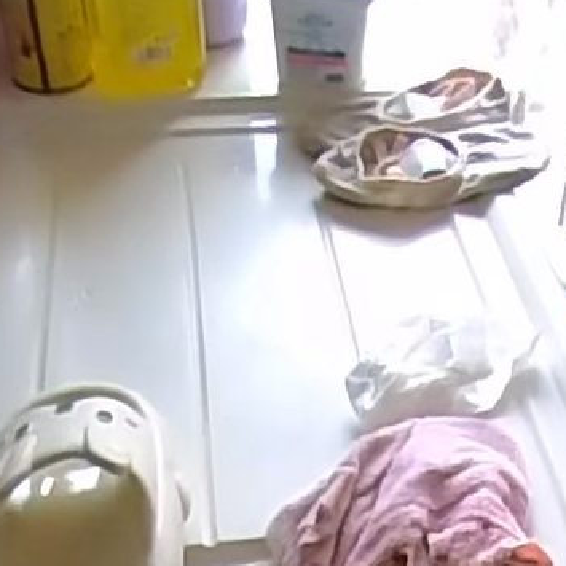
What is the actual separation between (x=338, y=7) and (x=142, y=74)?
0.553 feet

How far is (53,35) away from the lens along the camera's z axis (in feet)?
2.83

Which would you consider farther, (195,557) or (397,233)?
(397,233)

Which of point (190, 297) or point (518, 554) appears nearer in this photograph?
point (518, 554)

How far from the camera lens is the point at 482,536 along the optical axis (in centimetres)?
50.6

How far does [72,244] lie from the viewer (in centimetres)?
76.8

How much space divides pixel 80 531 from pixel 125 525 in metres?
0.02

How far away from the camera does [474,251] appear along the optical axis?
794 mm

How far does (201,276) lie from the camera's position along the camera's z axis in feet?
2.44

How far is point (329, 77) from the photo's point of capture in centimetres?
87.0

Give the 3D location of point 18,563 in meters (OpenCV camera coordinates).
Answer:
(-0.119, 0.127, 0.483)

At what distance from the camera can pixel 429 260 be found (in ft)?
2.62

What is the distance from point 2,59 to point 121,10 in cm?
10.0

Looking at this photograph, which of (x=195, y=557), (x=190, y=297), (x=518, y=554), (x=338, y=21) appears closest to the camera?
(x=518, y=554)

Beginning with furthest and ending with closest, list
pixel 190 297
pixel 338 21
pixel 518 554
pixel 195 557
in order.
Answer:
pixel 338 21 → pixel 190 297 → pixel 195 557 → pixel 518 554

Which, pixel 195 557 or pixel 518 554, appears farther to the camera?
pixel 195 557

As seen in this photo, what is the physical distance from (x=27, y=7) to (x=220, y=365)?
1.096 feet

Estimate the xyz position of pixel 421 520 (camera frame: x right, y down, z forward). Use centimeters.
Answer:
(6.9, 11.8, 51.6)

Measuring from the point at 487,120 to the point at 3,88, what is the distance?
14.91 inches

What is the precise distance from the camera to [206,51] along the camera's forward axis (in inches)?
35.26

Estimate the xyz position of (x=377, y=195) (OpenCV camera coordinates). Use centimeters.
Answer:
(6.9, -6.4, 77.7)

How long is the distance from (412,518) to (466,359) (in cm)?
13.6

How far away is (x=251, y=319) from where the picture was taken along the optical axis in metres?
0.70
